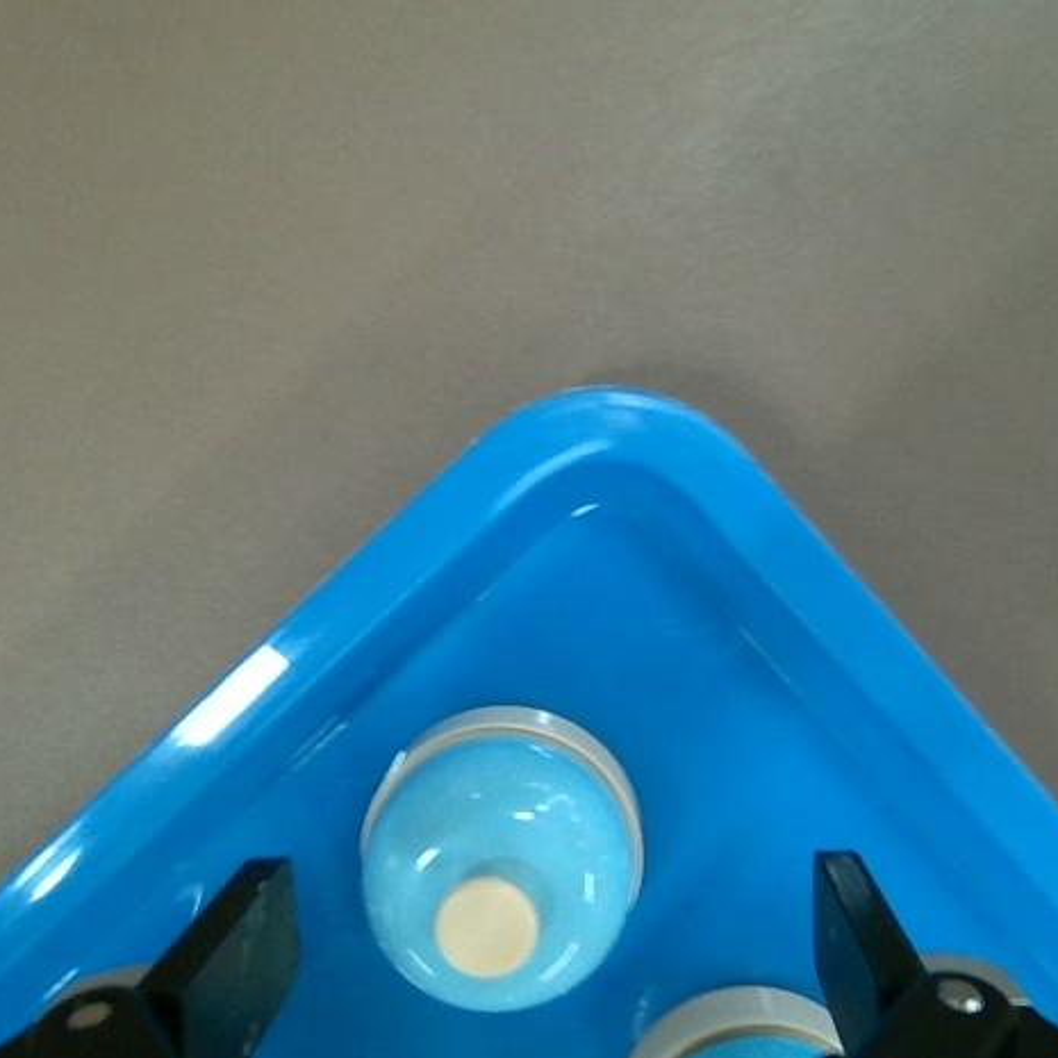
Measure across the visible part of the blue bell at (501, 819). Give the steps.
Physical size ≈ 6.4 cm
Edges: (501, 706), (501, 1011)
Apparent size = 1011 - 706 = 305 px
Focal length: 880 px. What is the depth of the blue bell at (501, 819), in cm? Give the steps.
Depth = focal length * physical size / apparent size = 880 * 6.4 / 305 = 18.5 cm
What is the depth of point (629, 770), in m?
0.213
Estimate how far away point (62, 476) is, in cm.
20.6
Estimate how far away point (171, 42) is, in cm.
19.9
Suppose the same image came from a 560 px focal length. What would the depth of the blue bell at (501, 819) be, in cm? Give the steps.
Depth = focal length * physical size / apparent size = 560 * 6.4 / 305 = 11.8 cm
